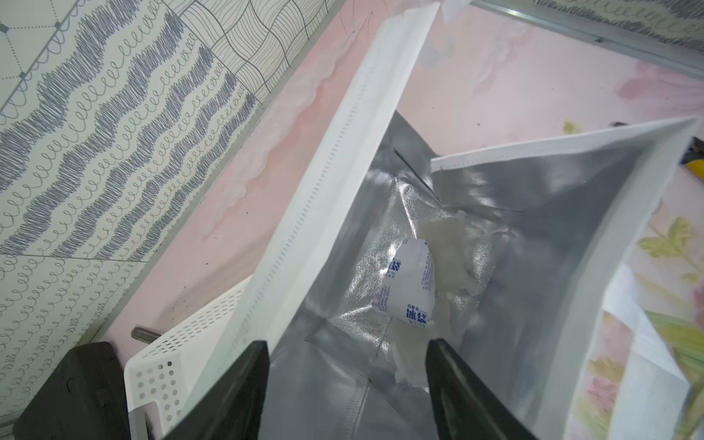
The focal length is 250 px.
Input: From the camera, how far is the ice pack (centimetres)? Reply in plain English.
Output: Estimated at 29.6 cm.
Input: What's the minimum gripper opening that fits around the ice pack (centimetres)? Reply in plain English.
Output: Approximately 6.1 cm.
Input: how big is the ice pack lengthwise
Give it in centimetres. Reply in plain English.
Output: It's 9.2 cm long.
